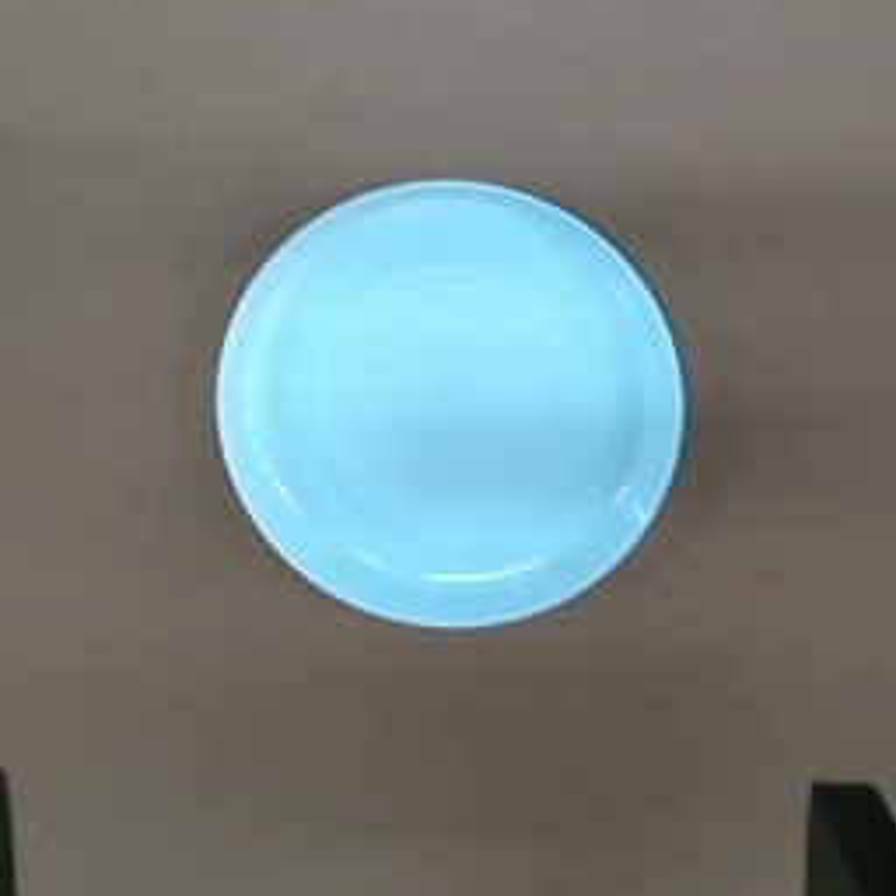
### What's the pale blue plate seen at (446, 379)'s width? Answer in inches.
About 7.3 in, judging by the image.

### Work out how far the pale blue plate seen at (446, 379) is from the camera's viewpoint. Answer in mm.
I'd estimate 551 mm.

